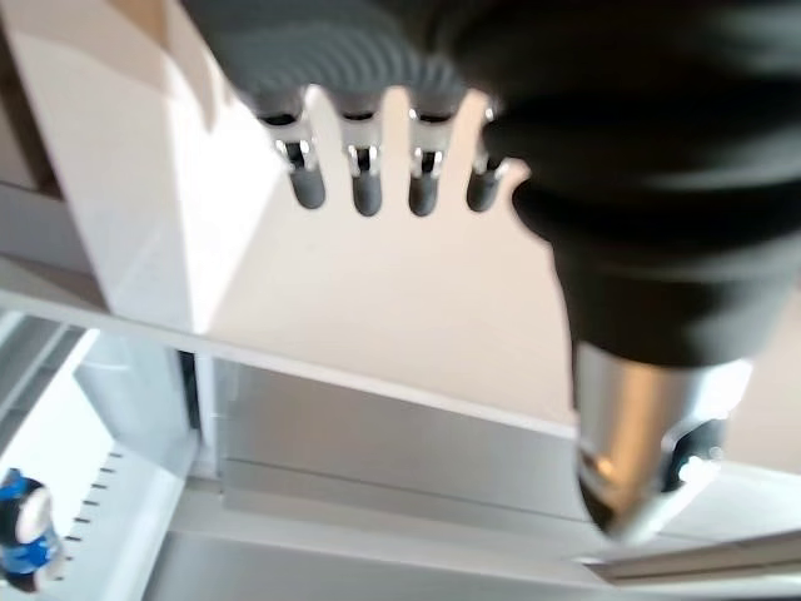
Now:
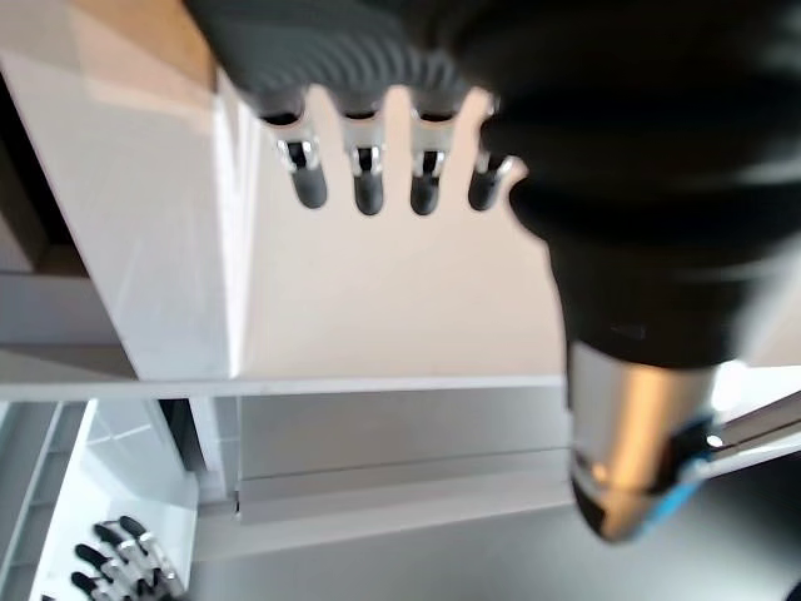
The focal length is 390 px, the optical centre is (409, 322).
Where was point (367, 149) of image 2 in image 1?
on the gripper
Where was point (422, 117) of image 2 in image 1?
on the gripper
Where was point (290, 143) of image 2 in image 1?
on the gripper
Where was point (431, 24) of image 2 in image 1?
on the gripper
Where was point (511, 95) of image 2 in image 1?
on the gripper
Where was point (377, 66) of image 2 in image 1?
on the gripper
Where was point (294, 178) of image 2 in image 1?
on the gripper
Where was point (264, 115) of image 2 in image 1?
on the gripper
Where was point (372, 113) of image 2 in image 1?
on the gripper
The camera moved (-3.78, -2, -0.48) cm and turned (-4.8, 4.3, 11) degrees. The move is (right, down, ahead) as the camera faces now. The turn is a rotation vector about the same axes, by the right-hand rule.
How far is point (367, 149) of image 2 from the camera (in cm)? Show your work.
Same point in image 1: it moves with the camera, so can't triangulate
Estimated depth ≈ 14.8 cm
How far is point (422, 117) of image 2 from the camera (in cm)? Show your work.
Same point in image 1: it moves with the camera, so can't triangulate
Estimated depth ≈ 13.3 cm
